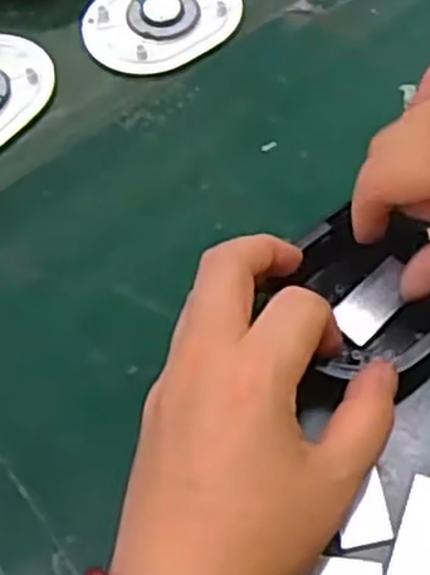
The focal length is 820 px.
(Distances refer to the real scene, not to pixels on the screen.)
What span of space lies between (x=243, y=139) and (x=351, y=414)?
16.5cm

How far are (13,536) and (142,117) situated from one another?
0.203 metres

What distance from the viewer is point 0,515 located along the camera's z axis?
1.077 ft

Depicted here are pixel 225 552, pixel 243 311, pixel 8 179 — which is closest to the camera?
pixel 225 552

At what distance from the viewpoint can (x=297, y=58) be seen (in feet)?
1.394

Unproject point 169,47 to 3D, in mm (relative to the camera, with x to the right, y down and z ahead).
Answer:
(-25, -130, 440)

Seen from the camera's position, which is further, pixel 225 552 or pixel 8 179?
pixel 8 179

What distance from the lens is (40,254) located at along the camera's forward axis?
382mm

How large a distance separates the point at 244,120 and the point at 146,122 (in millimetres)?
49

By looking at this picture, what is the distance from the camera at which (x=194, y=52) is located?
1.444ft

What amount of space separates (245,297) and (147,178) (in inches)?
4.67

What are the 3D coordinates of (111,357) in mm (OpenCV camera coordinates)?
(-43, 29, 354)

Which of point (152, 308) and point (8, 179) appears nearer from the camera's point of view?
point (152, 308)

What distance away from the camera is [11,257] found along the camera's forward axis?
0.382m

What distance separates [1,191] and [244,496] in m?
0.205

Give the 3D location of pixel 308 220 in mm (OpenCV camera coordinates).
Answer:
(44, -31, 380)

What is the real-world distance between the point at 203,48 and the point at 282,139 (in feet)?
0.258

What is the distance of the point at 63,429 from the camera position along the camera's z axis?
13.45 inches

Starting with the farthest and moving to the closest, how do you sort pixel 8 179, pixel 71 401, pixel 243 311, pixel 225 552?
pixel 8 179 > pixel 71 401 > pixel 243 311 > pixel 225 552

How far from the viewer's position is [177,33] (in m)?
0.444

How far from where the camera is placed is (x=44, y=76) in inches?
17.04

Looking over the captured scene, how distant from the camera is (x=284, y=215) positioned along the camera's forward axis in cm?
38.3

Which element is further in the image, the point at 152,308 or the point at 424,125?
the point at 152,308
